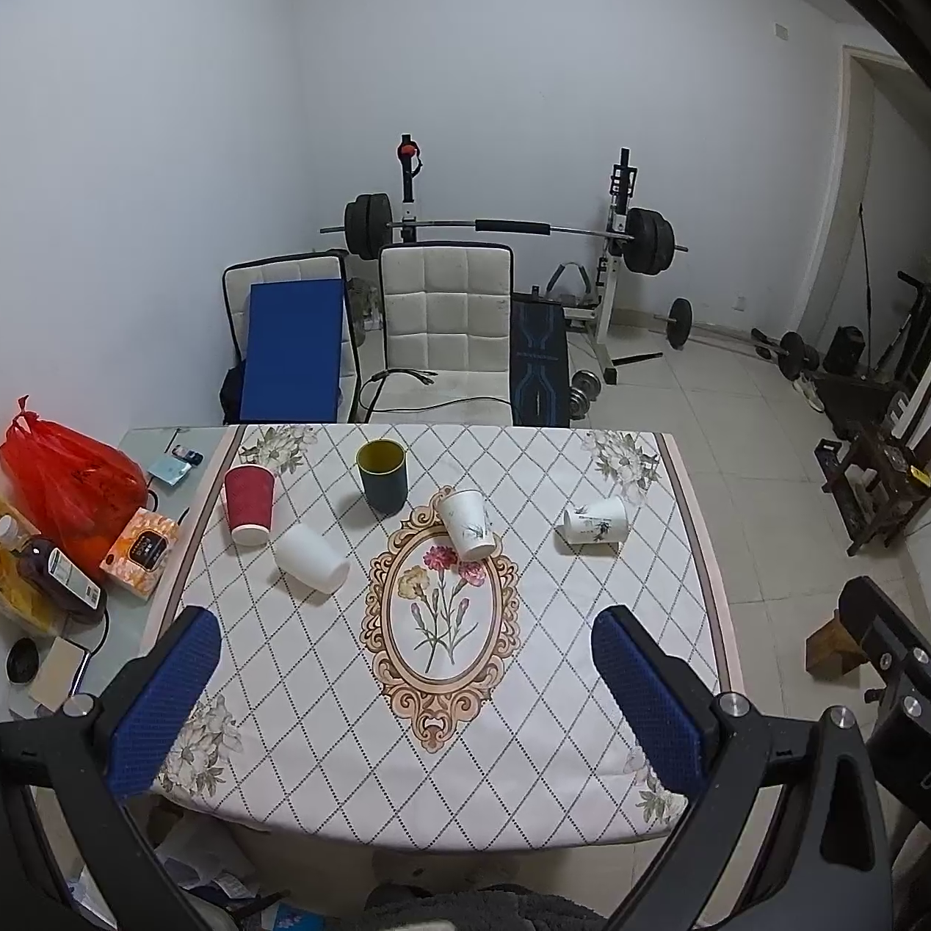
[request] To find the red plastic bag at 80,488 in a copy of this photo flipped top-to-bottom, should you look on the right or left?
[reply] left
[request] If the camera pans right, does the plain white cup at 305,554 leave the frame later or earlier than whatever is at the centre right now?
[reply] earlier
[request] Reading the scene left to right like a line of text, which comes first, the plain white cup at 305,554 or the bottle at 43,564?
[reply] the bottle
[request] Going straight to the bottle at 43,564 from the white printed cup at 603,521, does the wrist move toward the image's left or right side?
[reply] left
